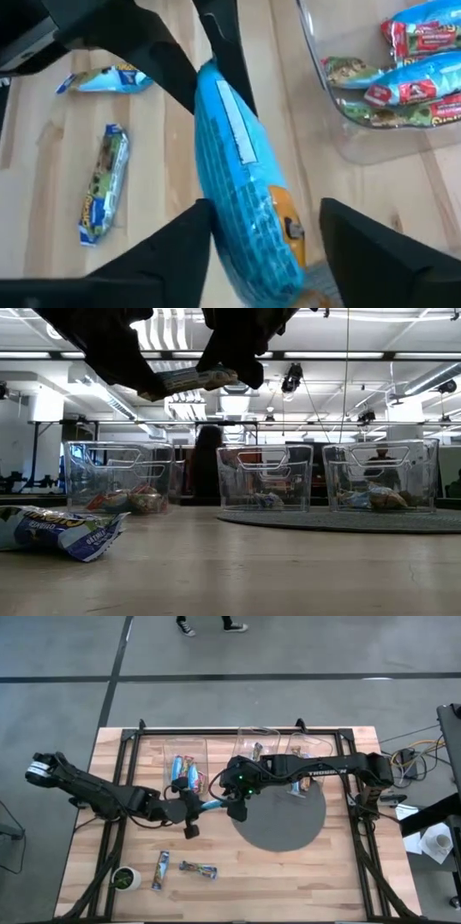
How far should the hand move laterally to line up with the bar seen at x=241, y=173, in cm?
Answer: 1.2 centimetres left
